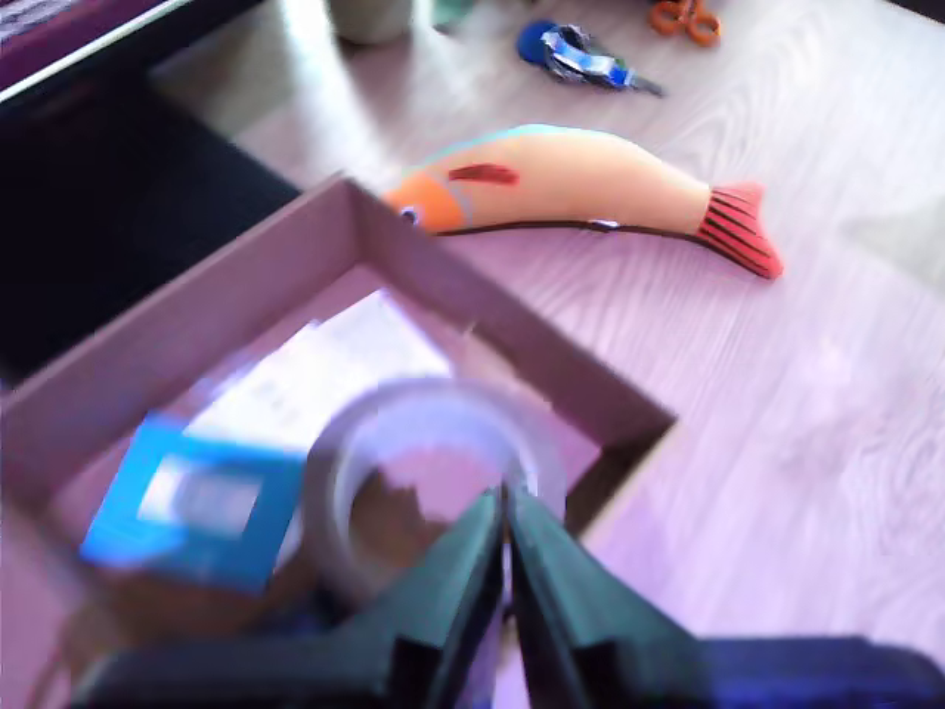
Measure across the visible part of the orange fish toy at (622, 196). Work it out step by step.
Physical size ~ 19.7 cm
Edge pixels: (415, 168), (757, 215)
Size in the image = sqrt((757 - 415)**2 + (215 - 168)**2) = 345 px
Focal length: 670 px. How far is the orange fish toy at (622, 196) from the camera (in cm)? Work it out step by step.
Distance = focal length * physical size / size in the image = 670 * 19.7 / 345 = 38.3 cm
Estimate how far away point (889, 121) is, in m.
0.474
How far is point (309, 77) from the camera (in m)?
0.453
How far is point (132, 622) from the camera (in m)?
0.279
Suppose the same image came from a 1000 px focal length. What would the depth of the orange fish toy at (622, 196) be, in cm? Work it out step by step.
Distance = focal length * physical size / size in the image = 1000 * 19.7 / 345 = 57.1 cm
